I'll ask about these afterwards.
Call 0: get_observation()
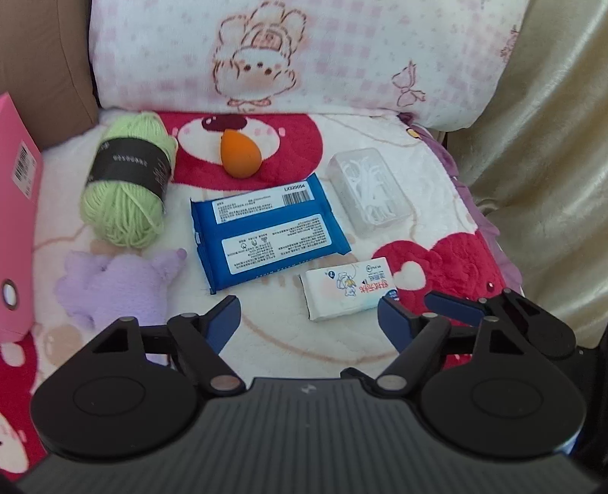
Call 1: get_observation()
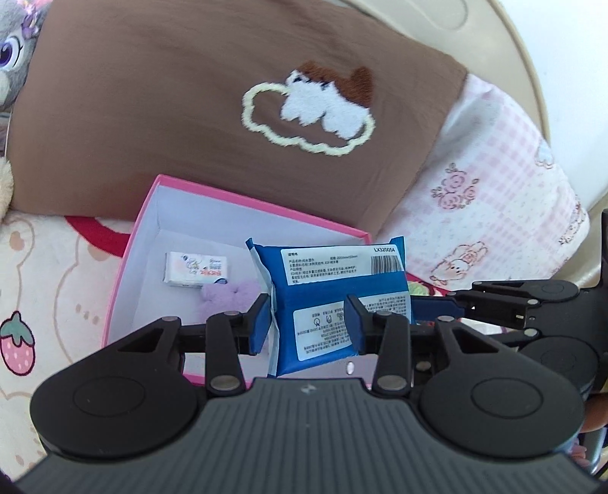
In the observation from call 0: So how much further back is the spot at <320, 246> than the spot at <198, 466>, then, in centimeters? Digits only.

20.9

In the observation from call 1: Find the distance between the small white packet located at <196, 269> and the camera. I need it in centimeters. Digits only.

33.9

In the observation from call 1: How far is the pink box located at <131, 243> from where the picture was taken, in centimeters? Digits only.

24.0

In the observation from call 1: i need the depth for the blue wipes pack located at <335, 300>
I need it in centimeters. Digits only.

16.2

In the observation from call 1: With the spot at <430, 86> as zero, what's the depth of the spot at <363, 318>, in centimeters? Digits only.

-19.3

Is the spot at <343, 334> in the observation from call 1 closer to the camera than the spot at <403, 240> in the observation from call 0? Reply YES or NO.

YES

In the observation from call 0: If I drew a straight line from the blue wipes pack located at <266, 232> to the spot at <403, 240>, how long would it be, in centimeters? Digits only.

14.7

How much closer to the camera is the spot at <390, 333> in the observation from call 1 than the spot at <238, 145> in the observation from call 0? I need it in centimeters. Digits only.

17.2

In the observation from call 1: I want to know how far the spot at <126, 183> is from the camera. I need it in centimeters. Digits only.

28.7

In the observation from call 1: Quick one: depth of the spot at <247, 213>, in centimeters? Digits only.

34.1

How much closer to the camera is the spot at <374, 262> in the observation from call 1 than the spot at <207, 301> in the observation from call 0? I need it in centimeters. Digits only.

2.9

